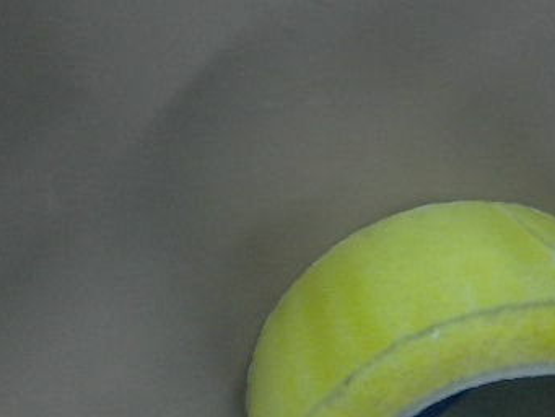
Q: What's the z-distance of point x=266, y=316 from the camera?
A: That's 19.6 centimetres.
Q: How far off is point x=21, y=206 from point x=524, y=351?
A: Around 11.7 centimetres.
Q: What's the distance from my viewpoint to point x=21, y=206?
A: Roughly 18.1 centimetres.
